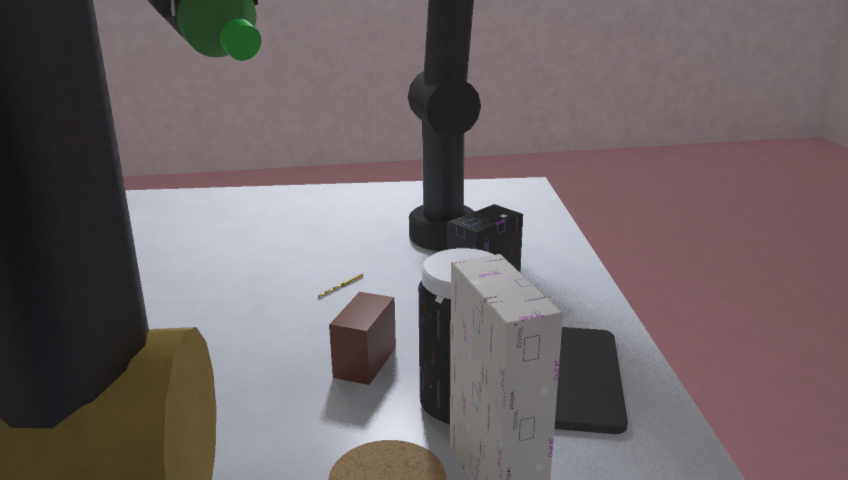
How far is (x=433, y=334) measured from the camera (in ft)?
1.959

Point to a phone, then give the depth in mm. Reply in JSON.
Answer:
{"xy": [589, 383], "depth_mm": 669}

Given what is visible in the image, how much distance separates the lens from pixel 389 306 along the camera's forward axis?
707mm

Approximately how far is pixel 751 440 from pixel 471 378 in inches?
65.05

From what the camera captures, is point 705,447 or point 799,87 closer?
point 705,447

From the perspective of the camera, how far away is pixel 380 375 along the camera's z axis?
27.48 inches

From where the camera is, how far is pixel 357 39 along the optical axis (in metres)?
3.755

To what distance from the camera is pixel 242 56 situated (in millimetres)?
608

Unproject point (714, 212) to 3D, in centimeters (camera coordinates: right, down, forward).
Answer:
(128.3, -12.1, 333.1)

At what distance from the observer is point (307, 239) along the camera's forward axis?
98.4cm

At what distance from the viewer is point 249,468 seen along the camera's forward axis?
0.584 m

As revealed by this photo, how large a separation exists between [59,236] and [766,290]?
8.973 feet

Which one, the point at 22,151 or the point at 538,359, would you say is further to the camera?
the point at 538,359

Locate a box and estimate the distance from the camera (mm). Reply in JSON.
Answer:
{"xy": [502, 371], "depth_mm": 475}

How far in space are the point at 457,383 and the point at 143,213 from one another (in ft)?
2.226

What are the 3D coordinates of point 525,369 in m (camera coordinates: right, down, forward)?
(0.064, 0.082, 0.477)

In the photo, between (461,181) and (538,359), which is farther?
(461,181)

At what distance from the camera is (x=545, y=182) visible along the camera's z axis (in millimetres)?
1178

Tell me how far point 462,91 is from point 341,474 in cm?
47.5
